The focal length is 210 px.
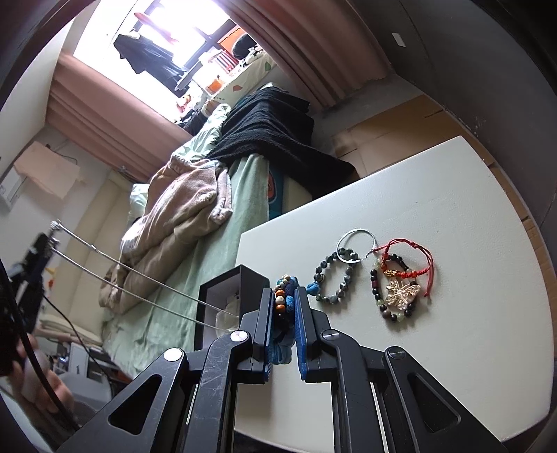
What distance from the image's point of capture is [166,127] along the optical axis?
4.857 feet

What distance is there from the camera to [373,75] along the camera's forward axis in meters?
1.058

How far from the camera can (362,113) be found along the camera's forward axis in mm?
1090

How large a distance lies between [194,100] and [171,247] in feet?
7.209

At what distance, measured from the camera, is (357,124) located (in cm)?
107.9

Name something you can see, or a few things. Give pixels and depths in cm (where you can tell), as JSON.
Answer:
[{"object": "gold butterfly brooch", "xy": [400, 292], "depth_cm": 18.4}, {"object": "silver chain", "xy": [146, 278]}, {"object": "black box", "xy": [226, 289], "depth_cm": 33.6}, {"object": "grey bead bracelet", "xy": [336, 275]}, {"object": "white table", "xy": [434, 194], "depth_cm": 20.1}, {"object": "silver ring hoop", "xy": [358, 244]}]

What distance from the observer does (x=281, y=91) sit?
103.0 cm

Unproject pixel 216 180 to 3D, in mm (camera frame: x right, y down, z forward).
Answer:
(-207, -189, 642)

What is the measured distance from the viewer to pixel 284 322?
10.6 centimetres

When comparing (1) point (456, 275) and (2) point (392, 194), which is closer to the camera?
(1) point (456, 275)

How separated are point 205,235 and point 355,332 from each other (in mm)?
464

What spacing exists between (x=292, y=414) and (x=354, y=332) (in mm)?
123

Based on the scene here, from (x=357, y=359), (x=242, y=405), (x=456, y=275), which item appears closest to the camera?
(x=357, y=359)

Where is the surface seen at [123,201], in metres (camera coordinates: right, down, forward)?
(-1.760, -0.428, 1.901)

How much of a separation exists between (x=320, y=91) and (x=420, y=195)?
4.501ft

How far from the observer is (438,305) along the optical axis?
6.11 inches

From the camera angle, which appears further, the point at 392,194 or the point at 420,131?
the point at 420,131

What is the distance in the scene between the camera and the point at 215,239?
513mm
